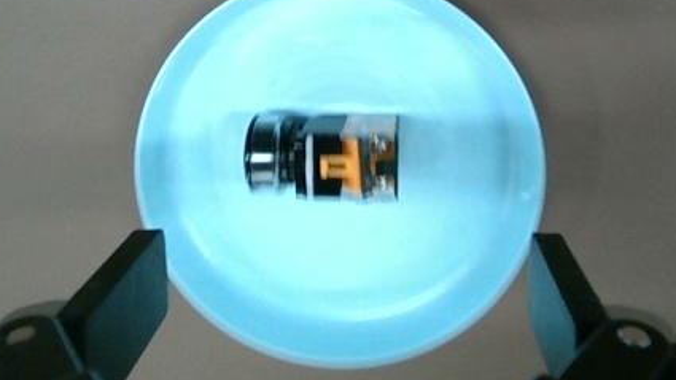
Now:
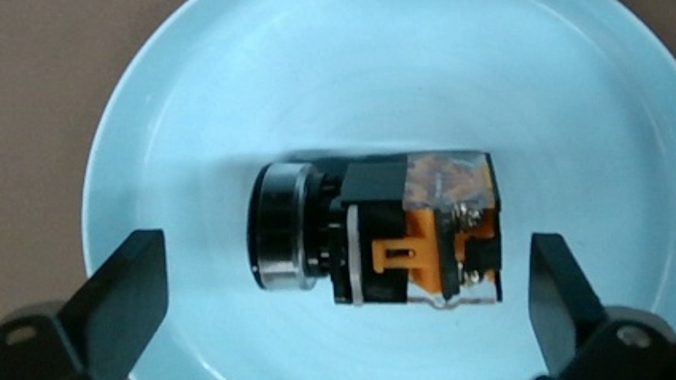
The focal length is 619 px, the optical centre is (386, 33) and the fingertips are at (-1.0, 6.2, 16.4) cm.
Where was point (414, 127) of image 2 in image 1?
[351, 96]
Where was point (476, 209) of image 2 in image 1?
[384, 141]
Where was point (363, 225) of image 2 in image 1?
[316, 147]
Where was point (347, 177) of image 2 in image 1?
[307, 123]
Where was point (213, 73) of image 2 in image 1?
[225, 57]
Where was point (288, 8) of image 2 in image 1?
[276, 18]
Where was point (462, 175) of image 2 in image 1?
[379, 125]
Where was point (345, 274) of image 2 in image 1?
[303, 177]
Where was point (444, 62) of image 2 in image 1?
[373, 56]
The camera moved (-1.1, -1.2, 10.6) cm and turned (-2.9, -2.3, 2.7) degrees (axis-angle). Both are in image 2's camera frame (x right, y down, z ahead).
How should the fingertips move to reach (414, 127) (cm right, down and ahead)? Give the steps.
In image 1: (351, 96)
Lens distortion: small
Without the rotation = (351, 96) rotated by (2.9, 2.3, -2.7) degrees = (378, 65)
Disparity in y = 65 - 127 = -62 px
Pixels from centre = 65 - 33 = 32 px
Depth = (focal length · move down - pixels from centre · move ahead) / disparity = (619 · (-1.2) - 32 · 10.6) / (-62) = (-742.8 - 339.2) / (-62) = -1082 / (-62) = 17.5 cm
Right of the camera = (x - centre x) · depth / focal length = (414 - 386) · 17.5 / 619 = 0.8 cm
Down from the camera = (y - centre y) · depth / focal length = (127 - 33) · 17.5 / 619 = 2.7 cm
Offset = (right, down, depth) - fingertips = (0.8, 2.7, 17.5) - (-1.0, 6.2, 16.4) = (1.8, -3.5, 1.1) cm
Between the fingers? no
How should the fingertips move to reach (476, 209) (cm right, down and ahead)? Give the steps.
In image 1: (384, 141)
Lens distortion: small
Without the rotation = (384, 141) rotated by (2.9, 2.3, -2.7) degrees = (413, 108)
Disparity in y = 108 - 209 = -101 px
Pixels from centre = 108 - 33 = 75 px
Depth = (focal length · move down - pixels from centre · move ahead) / disparity = (619 · (-1.2) - 75 · 10.6) / (-101) = (-742.8 - 795) / (-101) = -1537.8 / (-101) = 15.2 cm
Right of the camera = (x - centre x) · depth / focal length = (476 - 386) · 15.2 / 619 = 2.2 cm
Down from the camera = (y - centre y) · depth / focal length = (209 - 33) · 15.2 / 619 = 4.3 cm
Offset = (right, down, depth) - fingertips = (2.2, 4.3, 15.2) - (-1.0, 6.2, 16.4) = (3.2, -1.9, -1.2) cm
Between the fingers? no
